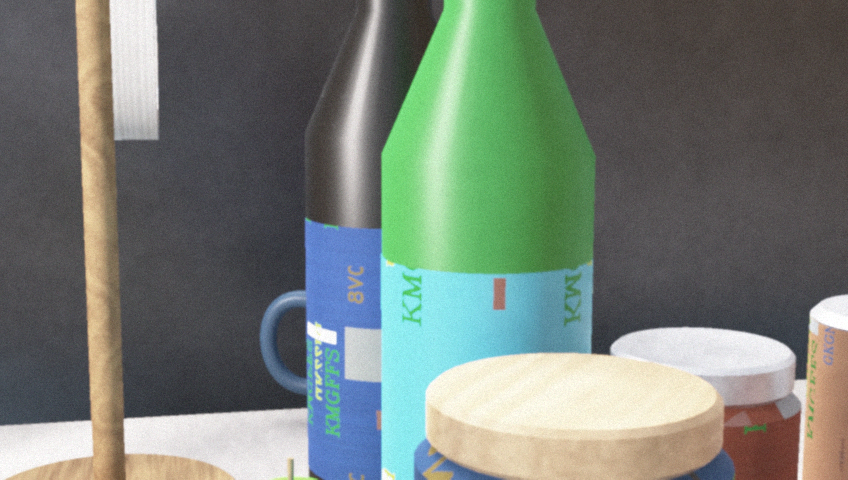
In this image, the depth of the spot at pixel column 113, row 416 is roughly 62 cm.
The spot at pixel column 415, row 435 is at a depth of 47 cm.
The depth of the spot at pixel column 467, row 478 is 35 cm.
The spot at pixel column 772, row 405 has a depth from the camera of 49 cm.
